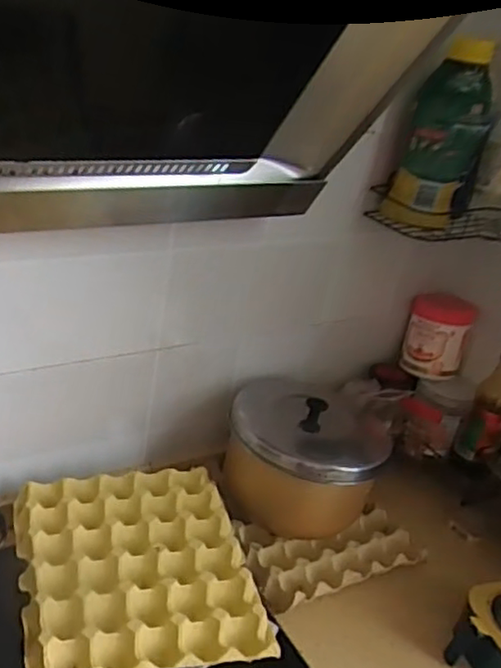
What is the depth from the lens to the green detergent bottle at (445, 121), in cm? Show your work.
Edge pixels: (478, 38), (415, 228)
Real size across the view ≈ 26.2 cm
Apparent size = √((478 - 415)² + (228 - 38)²) = 200 px
Focal length ≈ 640 px
Distance from the camera = focal length · real size / apparent size = 640 · 26.2 / 200 = 83.8 cm
